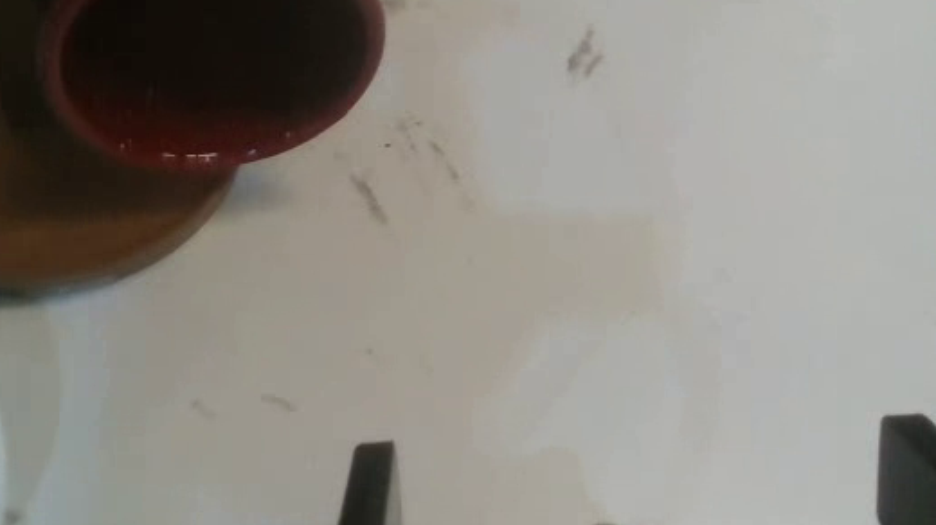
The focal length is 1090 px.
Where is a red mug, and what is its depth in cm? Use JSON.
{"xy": [215, 35], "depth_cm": 36.9}
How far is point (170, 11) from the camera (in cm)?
37.1
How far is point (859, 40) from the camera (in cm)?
46.9
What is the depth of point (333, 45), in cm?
34.4
